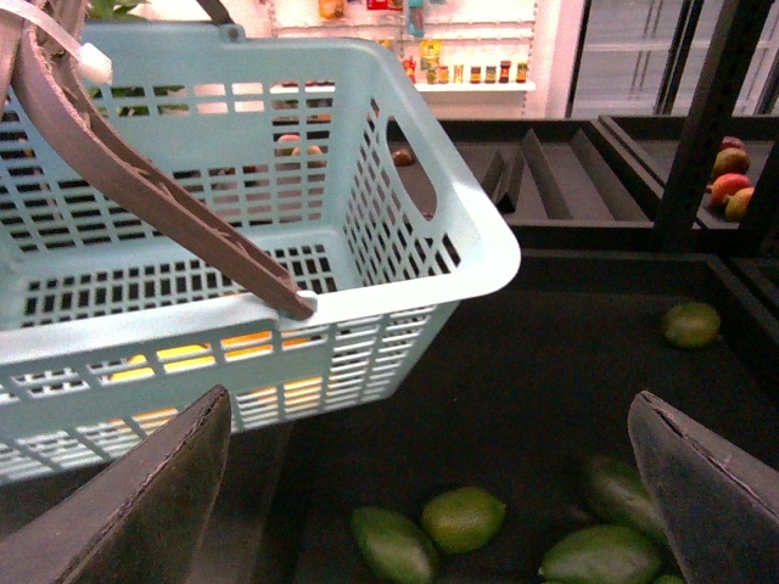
### Going by the photo, to move the basket at <119, 325> to where the lemon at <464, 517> is, would you go right or left?
(A) right
(B) left
(A)

### The lemon stays where it is. Does the basket at <119, 325> need to move up or down in the image to get there?
(A) down
(B) up
(A)

### i need to know: does the basket at <119, 325> go farther from the camera or closer to the camera when it's moved to the lemon?
(A) farther
(B) closer
(A)

### Please say whether the lemon is too wide for gripper fingers that open to 60 mm.
(A) Yes
(B) No
(A)

